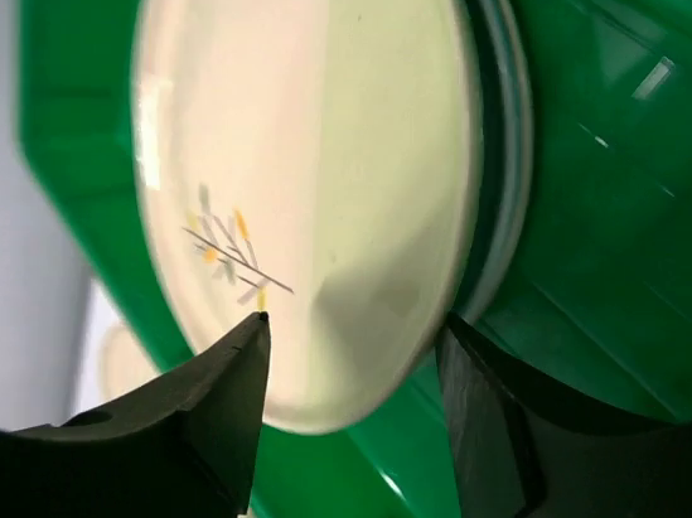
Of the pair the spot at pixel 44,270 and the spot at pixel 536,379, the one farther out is the spot at pixel 44,270.
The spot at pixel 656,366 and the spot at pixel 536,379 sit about 0.081 m from each other.
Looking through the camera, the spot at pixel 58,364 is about 0.610 m away.
